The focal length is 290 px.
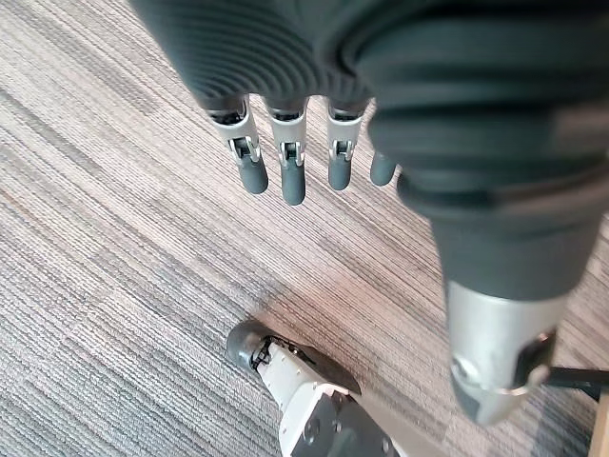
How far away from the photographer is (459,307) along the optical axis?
0.066m

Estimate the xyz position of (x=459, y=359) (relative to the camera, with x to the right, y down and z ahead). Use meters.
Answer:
(0.035, 0.029, 0.068)

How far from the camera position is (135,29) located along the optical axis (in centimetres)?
45.3

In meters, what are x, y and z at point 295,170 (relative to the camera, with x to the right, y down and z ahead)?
(-0.009, -0.035, 0.152)

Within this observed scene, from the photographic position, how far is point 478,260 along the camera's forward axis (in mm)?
58

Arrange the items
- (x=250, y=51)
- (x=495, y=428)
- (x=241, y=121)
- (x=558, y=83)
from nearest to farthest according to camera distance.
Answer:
(x=558, y=83) < (x=250, y=51) < (x=241, y=121) < (x=495, y=428)

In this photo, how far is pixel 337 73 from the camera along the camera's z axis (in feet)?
0.217

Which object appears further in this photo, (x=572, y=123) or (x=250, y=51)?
(x=250, y=51)

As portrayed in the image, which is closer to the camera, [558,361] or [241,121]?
[241,121]

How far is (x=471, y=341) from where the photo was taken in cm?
6.4

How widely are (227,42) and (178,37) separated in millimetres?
11

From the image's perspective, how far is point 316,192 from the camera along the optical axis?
0.461m

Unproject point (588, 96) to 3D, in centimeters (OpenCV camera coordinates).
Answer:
(4.1, -2.1, 4.2)

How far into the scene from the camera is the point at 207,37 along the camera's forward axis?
0.066 meters

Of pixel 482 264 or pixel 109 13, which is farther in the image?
pixel 109 13

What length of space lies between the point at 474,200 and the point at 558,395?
59.1 cm

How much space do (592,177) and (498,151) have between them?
0.64 inches

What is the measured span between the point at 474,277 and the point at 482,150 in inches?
1.06

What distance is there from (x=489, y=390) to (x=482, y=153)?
2.02 inches

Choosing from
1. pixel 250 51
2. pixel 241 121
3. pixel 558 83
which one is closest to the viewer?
pixel 558 83

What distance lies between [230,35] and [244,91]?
22mm

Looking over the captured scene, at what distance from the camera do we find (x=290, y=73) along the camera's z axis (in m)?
0.074

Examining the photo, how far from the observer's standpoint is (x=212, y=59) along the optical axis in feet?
0.239
